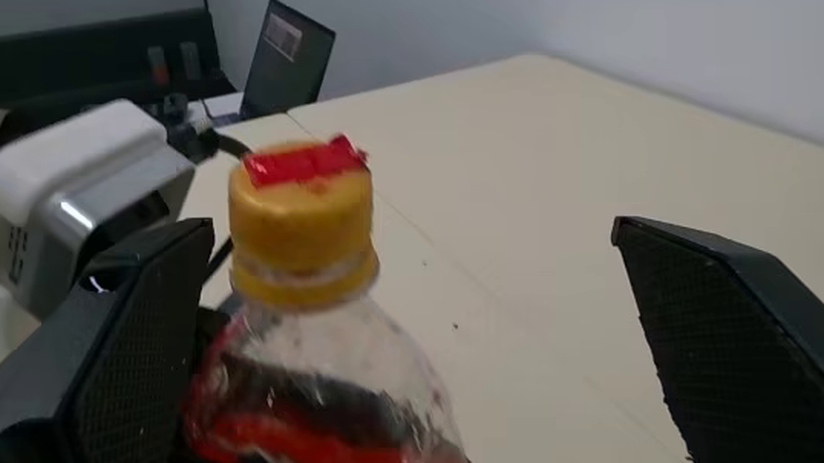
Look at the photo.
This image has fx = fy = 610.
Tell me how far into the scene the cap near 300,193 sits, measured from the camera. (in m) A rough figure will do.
0.11
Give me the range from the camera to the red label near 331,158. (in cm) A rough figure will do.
12
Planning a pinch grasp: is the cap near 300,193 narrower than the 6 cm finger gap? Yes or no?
Yes
